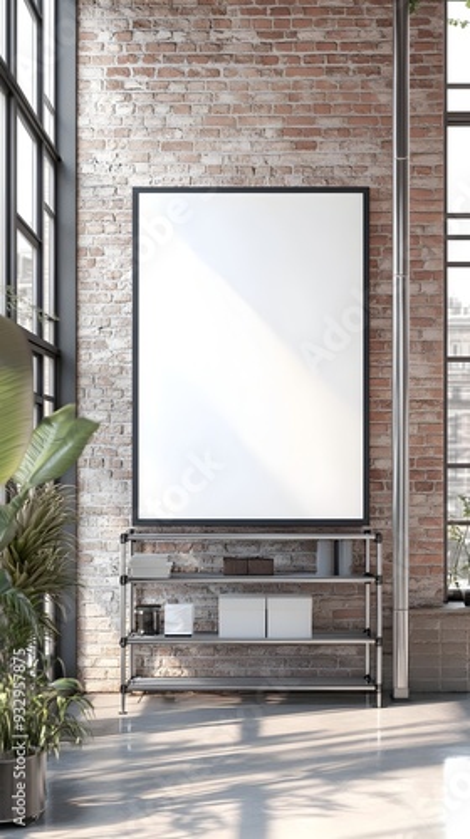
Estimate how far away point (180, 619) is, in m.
7.449
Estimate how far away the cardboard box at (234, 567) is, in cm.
750.4
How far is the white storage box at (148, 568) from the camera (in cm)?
741.8
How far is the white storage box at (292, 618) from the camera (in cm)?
745.3
